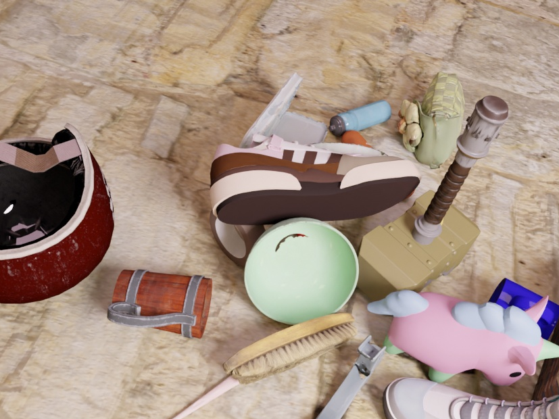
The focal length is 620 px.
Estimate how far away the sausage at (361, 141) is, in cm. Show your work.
Edges: (342, 133), (414, 192)
Actual size across the view: about 15.7 cm
Apparent size = sqrt((414 - 342)^2 + (192 - 133)^2) = 93 px
Depth = focal length * actual size / apparent size = 620 * 15.7 / 93 = 104.7 cm
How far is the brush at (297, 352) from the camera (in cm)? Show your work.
Edges: (227, 374), (354, 319)
Actual size across the view: about 17.9 cm
Apparent size = sqrt((354 - 227)^2 + (374 - 319)^2) = 138 px
Depth = focal length * actual size / apparent size = 620 * 17.9 / 138 = 80.4 cm
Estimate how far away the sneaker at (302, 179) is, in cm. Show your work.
Edges: (209, 185), (419, 173)
Actual size across the view: about 28.5 cm
Apparent size = sqrt((419 - 209)^2 + (185 - 173)^2) = 210 px
Depth = focal length * actual size / apparent size = 620 * 28.5 / 210 = 84.1 cm
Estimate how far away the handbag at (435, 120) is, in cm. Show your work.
Edges: (437, 73), (437, 168)
Actual size across the view: about 17.1 cm
Apparent size = 168 - 73 = 95 px
Depth = focal length * actual size / apparent size = 620 * 17.1 / 95 = 111.6 cm
